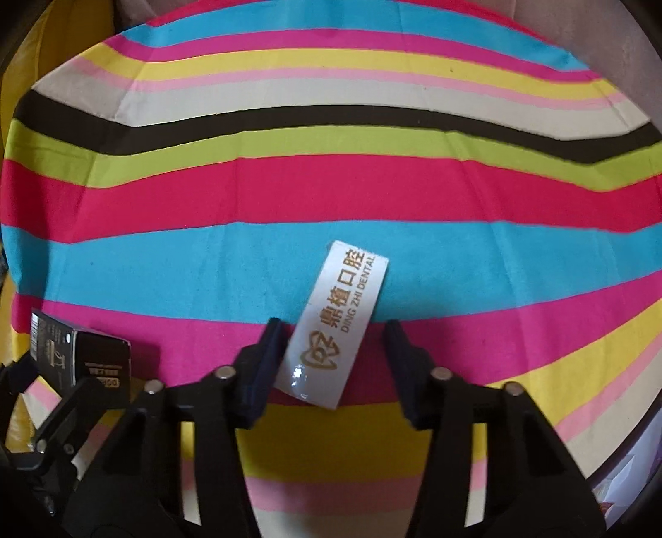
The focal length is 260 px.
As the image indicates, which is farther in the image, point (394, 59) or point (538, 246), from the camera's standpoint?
point (394, 59)

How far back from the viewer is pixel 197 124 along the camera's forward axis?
21.1cm

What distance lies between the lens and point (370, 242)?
14.9cm

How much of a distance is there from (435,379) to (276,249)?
0.362 ft

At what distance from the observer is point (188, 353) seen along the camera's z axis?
117 millimetres

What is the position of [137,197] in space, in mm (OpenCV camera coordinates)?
(-176, -54, 171)

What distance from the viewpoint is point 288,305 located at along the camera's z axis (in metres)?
0.13

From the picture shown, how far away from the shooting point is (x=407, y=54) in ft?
0.84

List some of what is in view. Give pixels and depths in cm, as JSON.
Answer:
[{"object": "white box", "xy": [337, 326], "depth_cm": 11.0}]

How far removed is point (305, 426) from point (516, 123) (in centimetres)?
37.4

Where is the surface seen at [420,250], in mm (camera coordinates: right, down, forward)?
(52, -4, 147)

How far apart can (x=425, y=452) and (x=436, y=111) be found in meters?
0.29

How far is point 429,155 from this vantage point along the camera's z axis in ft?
0.62

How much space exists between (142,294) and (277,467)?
13.4 centimetres

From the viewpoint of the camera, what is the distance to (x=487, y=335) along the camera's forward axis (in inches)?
4.78

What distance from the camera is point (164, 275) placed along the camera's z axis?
139 mm

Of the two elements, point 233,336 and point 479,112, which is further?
point 479,112

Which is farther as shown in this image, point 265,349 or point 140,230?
point 140,230
